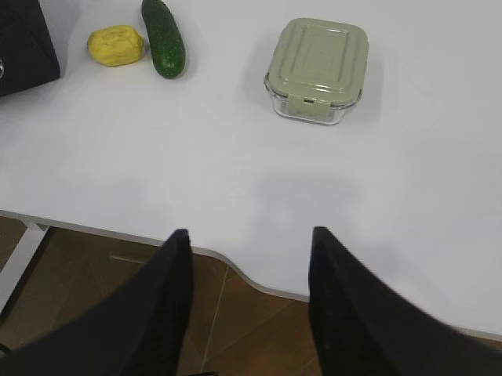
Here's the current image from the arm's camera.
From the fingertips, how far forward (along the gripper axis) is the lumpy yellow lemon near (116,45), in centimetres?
41.1 centimetres
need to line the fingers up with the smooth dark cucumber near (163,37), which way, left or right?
left
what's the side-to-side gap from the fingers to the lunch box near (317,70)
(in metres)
0.081 metres to the right
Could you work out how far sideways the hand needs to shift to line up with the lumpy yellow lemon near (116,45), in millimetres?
157 millimetres to the left
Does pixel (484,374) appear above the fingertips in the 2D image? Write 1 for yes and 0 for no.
0
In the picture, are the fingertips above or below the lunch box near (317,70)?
below
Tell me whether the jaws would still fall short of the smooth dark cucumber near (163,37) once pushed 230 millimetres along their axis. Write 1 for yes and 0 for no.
1
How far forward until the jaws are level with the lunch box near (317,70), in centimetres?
32.9 centimetres
